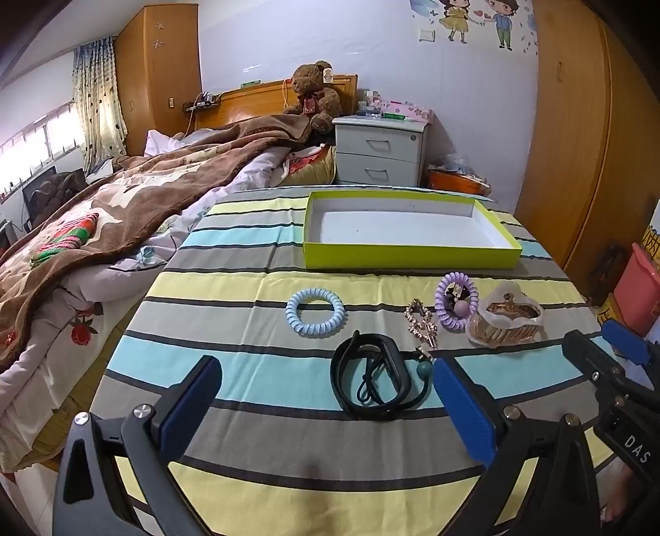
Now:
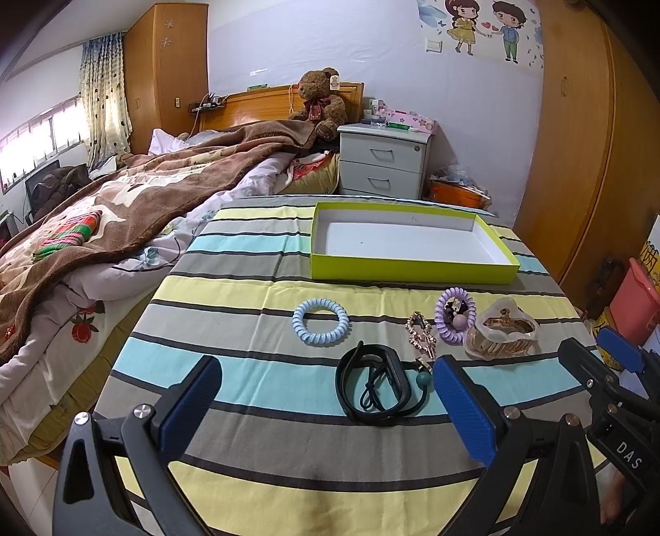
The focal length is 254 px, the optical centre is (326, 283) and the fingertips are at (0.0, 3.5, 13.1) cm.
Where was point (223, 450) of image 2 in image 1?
[215, 448]
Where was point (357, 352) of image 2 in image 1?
[353, 342]
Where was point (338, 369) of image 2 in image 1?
[333, 361]
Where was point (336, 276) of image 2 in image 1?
[331, 264]
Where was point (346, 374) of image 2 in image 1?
[342, 366]
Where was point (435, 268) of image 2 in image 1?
[435, 253]
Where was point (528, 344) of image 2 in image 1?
[534, 329]
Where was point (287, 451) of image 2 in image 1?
[281, 449]
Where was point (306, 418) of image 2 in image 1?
[301, 413]
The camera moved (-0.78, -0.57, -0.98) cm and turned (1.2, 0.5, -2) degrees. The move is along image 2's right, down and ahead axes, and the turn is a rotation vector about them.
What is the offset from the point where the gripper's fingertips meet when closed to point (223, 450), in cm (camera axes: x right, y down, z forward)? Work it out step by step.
Same point in image 1: (215, 448)
Lens distortion: too large to triangulate
Estimated depth ≈ 14.1 cm
Right of the camera ≈ -7.3 cm
Down from the camera ≈ 11.8 cm
Offset = (right, down, depth) − fingertips = (-7.3, 11.8, 14.1) − (0.0, 3.5, 13.1) = (-7.3, 8.3, 1.0) cm
Would the fingertips close on that exact spot? no
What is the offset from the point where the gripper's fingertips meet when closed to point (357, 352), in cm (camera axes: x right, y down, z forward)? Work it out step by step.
Same point in image 1: (353, 342)
Lens distortion: small
Without the rotation = (353, 342) rotated by (-1.2, -0.5, 2) degrees = (349, 348)
Disparity in x = 349 − 357 = -8 px, too small to triangulate
Estimated depth ≈ 19.6 cm
Right of the camera = (x − centre x) × depth ÷ focal length = (357 − 326) × 19.6 ÷ 254 = 2.4 cm
Down from the camera = (y − centre y) × depth ÷ focal length = (352 − 283) × 19.6 ÷ 254 = 5.3 cm
Offset = (right, down, depth) − fingertips = (2.4, 5.3, 19.6) − (0.0, 3.5, 13.1) = (2.4, 1.8, 6.5) cm
Would the fingertips close on that exact spot? no
